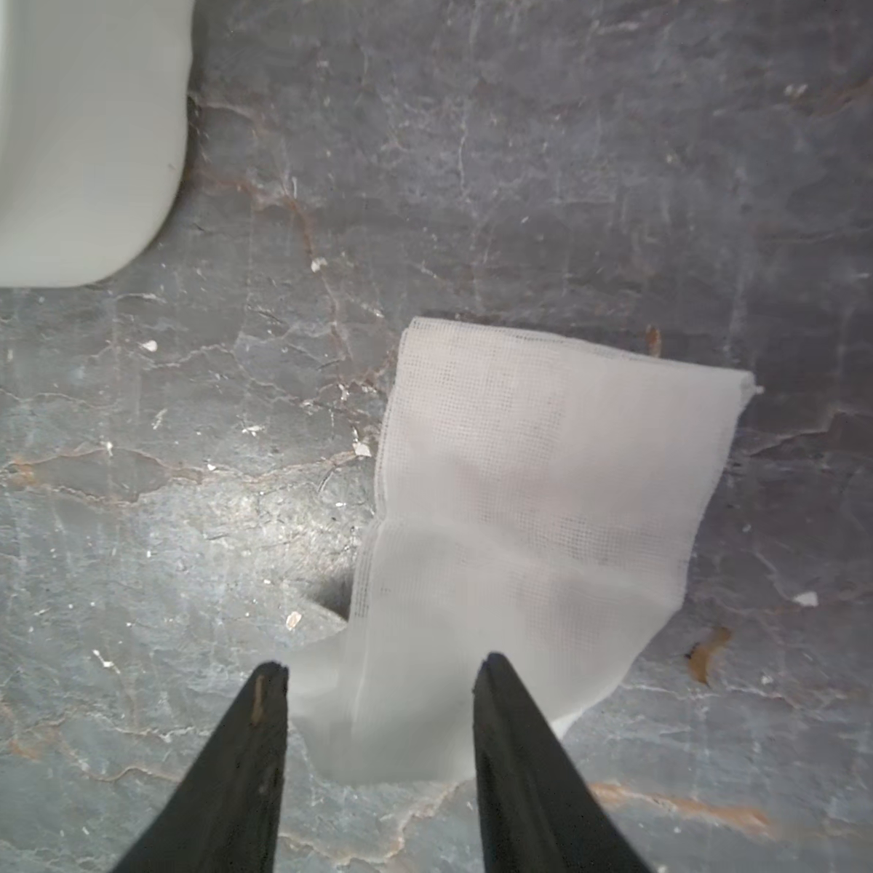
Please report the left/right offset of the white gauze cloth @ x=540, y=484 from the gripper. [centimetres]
4.2 right
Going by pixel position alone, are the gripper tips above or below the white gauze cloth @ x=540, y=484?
below
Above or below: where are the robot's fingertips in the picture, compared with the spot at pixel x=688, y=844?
above
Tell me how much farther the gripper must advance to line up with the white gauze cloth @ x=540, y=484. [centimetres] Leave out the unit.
4.4
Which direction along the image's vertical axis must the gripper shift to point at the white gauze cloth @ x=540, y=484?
up
